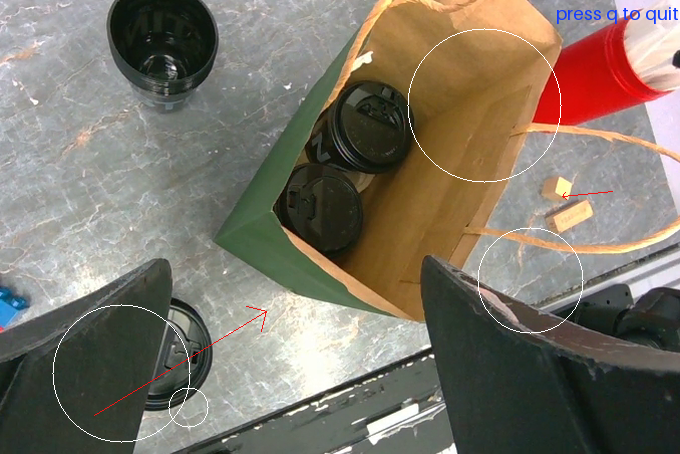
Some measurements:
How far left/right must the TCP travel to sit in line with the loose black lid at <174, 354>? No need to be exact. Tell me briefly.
110 millimetres to the left to line up with the loose black lid at <174, 354>.

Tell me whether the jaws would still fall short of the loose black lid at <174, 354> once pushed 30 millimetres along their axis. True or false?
True.

